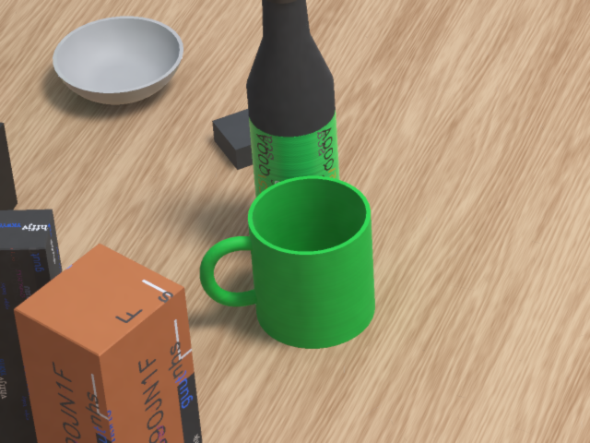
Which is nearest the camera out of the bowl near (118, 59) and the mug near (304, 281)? the mug
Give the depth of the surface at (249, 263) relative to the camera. 1.65 metres
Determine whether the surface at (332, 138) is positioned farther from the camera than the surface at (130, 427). yes
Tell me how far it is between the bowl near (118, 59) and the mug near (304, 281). 0.38 metres
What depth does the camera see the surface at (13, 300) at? 1.43 metres
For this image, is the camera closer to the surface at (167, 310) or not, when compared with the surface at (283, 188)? yes
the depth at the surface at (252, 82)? 1.57 metres
